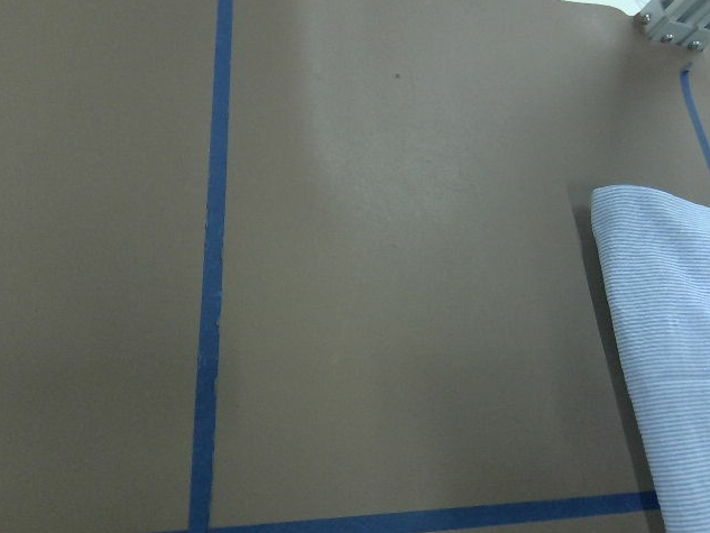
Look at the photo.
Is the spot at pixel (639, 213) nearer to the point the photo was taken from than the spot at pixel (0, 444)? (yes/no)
No

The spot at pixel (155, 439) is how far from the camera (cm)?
24cm

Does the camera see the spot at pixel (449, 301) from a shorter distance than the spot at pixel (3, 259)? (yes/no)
No

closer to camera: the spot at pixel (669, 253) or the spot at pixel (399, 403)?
The spot at pixel (399, 403)

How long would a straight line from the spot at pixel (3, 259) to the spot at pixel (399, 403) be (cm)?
21cm

